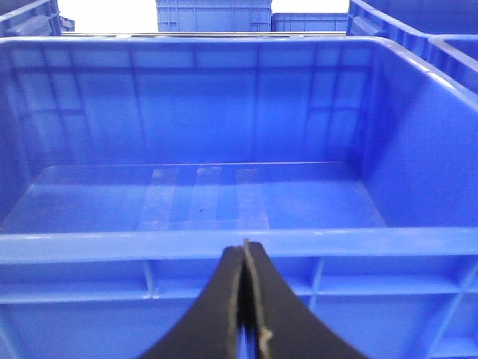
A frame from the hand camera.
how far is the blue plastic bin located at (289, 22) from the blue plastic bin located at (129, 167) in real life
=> 1264 millimeters
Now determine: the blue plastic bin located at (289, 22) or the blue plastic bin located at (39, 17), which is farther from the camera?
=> the blue plastic bin located at (289, 22)
